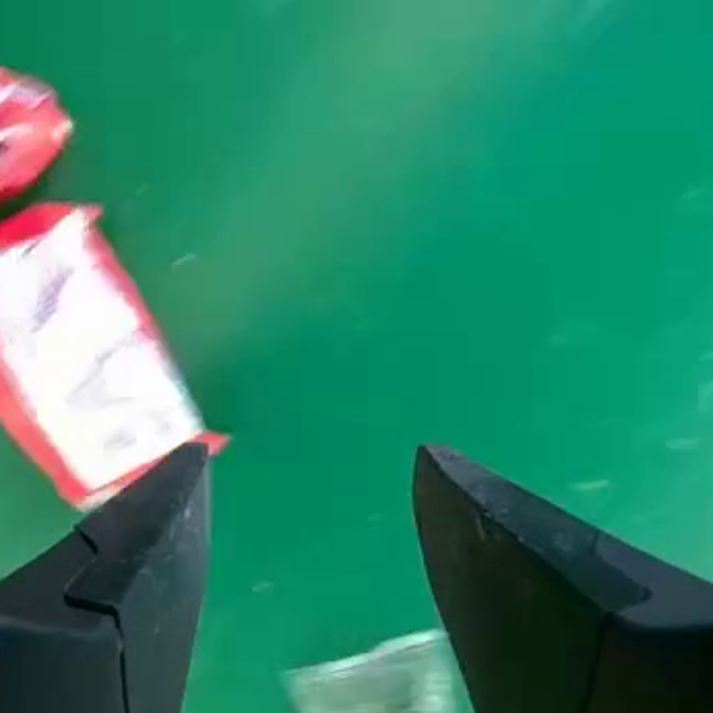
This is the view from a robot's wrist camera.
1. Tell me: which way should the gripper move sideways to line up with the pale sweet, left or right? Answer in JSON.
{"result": "right"}
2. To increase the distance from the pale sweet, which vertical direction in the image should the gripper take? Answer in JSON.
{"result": "up"}
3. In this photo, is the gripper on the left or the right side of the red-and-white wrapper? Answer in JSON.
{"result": "right"}
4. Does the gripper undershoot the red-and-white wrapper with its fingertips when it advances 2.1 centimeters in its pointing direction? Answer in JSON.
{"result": true}
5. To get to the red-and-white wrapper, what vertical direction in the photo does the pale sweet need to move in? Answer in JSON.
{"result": "up"}
